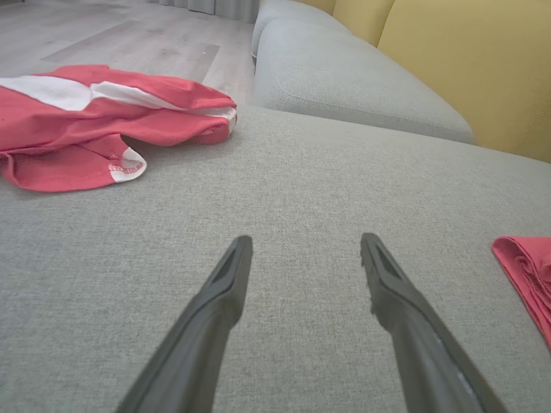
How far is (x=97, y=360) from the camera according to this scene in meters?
0.14

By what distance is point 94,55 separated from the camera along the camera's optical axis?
1553 mm

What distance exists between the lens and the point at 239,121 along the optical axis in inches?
13.74

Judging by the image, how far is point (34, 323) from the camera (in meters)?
0.15

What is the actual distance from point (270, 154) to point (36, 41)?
1.97 metres

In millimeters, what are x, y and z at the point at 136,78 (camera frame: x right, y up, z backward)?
(-116, 108, -251)

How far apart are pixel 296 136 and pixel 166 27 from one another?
2.53m

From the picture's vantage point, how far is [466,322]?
0.18 meters

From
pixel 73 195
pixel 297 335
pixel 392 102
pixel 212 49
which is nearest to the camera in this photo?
pixel 297 335

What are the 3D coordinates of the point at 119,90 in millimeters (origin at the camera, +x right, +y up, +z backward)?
(-125, 93, -241)

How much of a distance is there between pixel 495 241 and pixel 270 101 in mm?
541

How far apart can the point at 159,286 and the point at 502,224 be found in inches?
12.61

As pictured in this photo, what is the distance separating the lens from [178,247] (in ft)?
0.63

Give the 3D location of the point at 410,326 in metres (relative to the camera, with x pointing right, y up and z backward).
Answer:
(0.033, -0.030, -0.065)

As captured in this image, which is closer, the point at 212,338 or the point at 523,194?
the point at 212,338

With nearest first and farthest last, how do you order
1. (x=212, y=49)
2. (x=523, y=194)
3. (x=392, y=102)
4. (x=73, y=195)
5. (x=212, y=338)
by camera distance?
(x=212, y=338) < (x=73, y=195) < (x=523, y=194) < (x=392, y=102) < (x=212, y=49)

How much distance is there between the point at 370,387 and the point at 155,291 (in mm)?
135

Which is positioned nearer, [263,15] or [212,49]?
[263,15]

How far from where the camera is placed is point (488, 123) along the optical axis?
27.50 inches

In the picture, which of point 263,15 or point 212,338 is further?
point 263,15

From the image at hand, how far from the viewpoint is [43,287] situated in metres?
0.16

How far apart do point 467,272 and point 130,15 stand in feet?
10.11

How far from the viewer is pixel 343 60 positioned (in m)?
0.82
